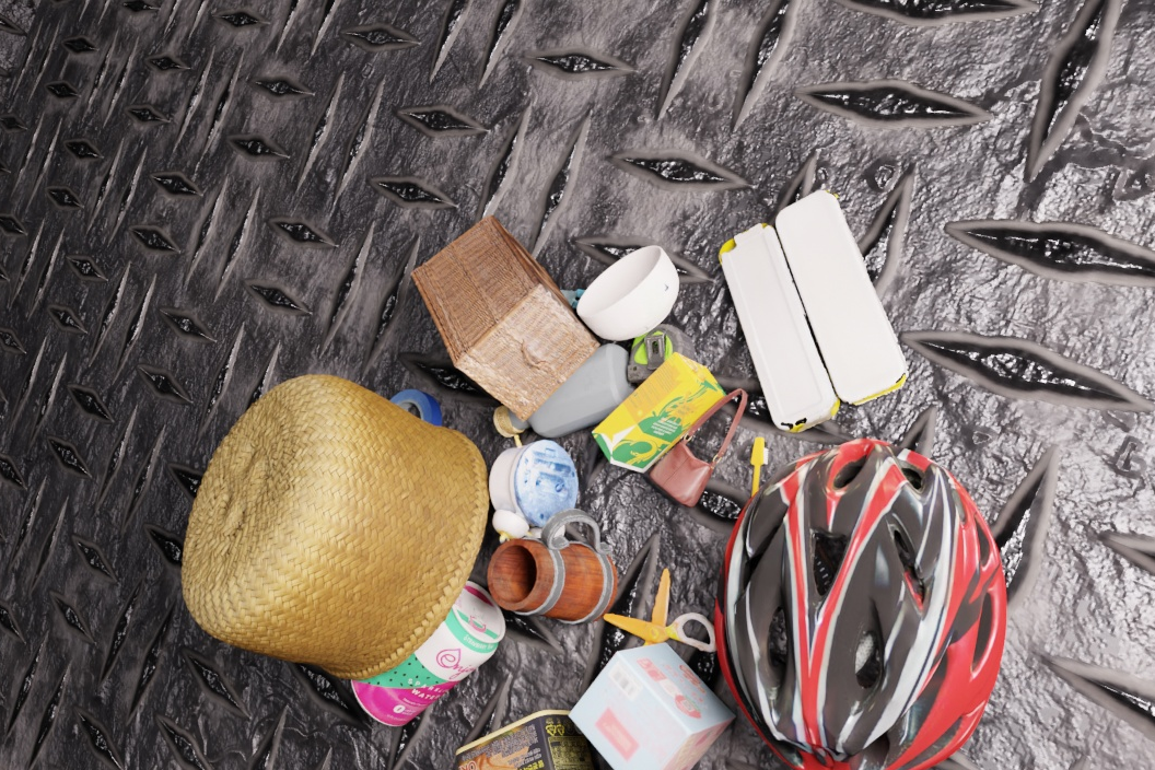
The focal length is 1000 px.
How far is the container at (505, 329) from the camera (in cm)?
104.3
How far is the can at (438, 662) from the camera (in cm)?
105.5
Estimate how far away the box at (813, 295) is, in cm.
91.2
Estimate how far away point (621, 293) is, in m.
0.972
